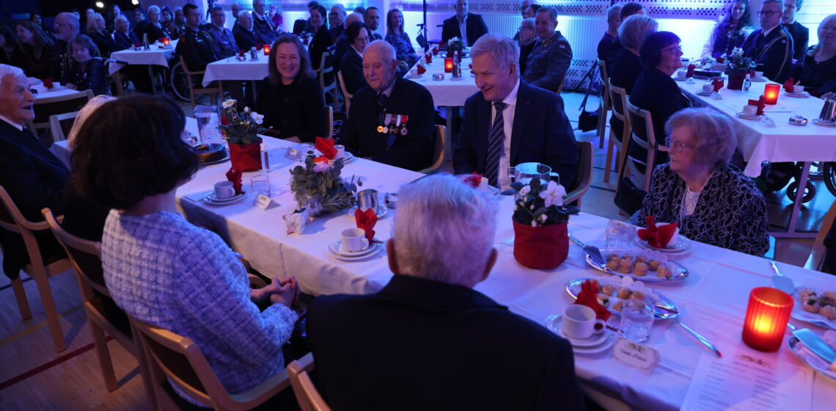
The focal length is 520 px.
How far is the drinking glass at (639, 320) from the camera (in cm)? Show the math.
Opposite edges: (638, 299), (638, 343)
Real span ≈ 11.3 cm
Span in the image = 343 - 299 = 44 px
Distance = focal length · real span / span in the image = 520 · 11.3 / 44 = 133.5 cm
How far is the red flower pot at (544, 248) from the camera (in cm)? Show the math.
Opposite edges: (513, 245), (569, 245)
Real span ≈ 17.8 cm
Span in the image = 569 - 513 = 56 px
Distance = focal length · real span / span in the image = 520 · 17.8 / 56 = 165.3 cm
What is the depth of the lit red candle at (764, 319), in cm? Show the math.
Opposite edges: (774, 287), (757, 350)
Real span ≈ 15.7 cm
Span in the image = √((774 - 757)² + (350 - 287)²) = 65 px
Distance = focal length · real span / span in the image = 520 · 15.7 / 65 = 125.6 cm
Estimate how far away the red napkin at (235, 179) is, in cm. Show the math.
Opposite edges: (234, 167), (236, 194)
Real span ≈ 12.5 cm
Span in the image = √((236 - 234)² + (194 - 167)²) = 27 px
Distance = focal length · real span / span in the image = 520 · 12.5 / 27 = 240.7 cm
